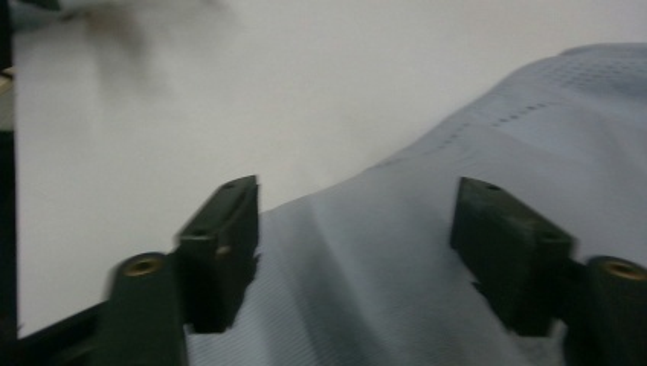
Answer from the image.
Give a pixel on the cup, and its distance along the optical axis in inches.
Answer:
Not found
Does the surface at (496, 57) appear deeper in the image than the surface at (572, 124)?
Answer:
Yes
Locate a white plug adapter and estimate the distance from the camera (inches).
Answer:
Not in view
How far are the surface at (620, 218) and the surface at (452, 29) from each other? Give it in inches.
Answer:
Approximately 7.1 inches
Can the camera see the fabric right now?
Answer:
Yes
